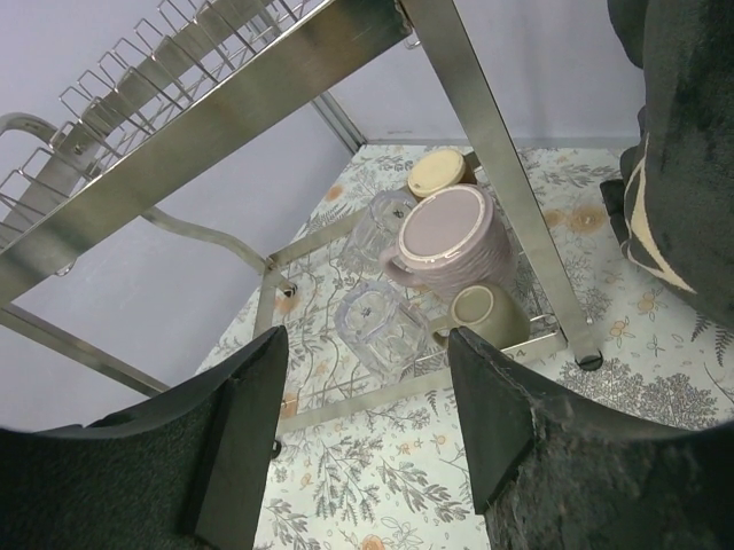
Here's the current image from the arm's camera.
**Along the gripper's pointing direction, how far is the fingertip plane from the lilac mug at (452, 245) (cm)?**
19.6 centimetres ahead.

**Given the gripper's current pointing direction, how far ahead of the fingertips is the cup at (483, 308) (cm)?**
Still 14.5 centimetres.

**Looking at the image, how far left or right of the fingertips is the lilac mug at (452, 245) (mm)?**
Roughly 72 millimetres to the right for the lilac mug at (452, 245).

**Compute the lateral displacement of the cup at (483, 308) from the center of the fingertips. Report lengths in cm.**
Maybe 9.5 centimetres to the right.

